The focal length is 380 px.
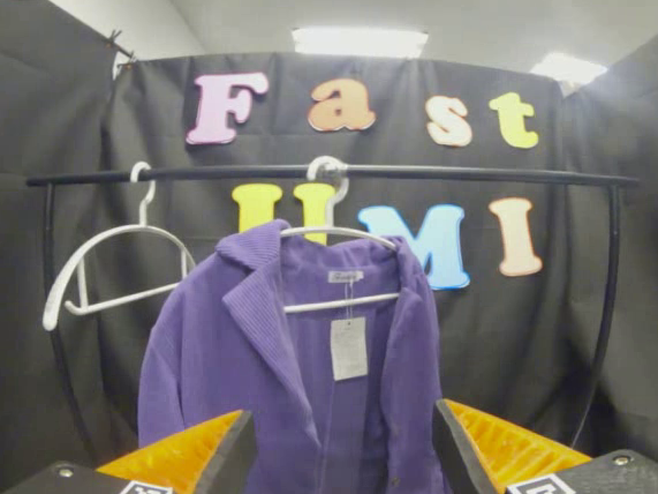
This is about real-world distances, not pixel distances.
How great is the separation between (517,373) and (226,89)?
5.472 ft

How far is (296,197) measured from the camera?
1.27m

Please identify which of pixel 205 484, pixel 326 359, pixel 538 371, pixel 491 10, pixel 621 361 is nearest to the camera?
pixel 205 484

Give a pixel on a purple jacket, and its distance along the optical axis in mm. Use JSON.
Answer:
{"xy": [286, 393], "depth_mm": 373}

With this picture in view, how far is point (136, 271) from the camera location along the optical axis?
1158 mm

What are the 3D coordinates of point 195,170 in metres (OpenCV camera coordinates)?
(-0.195, -0.124, 0.500)

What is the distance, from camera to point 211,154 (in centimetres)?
127.2

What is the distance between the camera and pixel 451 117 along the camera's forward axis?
1.32 m

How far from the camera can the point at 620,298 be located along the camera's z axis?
975 mm

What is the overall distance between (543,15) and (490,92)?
2286 mm

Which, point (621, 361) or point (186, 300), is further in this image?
point (621, 361)

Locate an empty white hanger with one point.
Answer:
(113, 266)

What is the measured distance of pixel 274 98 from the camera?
131.6cm

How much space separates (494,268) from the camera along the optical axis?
118.6 centimetres

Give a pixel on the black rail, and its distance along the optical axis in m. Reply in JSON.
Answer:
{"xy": [332, 174], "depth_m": 0.463}

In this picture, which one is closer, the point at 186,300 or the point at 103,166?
the point at 186,300

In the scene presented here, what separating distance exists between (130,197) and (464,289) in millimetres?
1226

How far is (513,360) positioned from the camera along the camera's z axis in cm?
116.3

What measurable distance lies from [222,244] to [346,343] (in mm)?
226

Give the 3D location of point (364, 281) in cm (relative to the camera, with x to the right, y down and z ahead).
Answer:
(5.0, 5.4, 50.8)
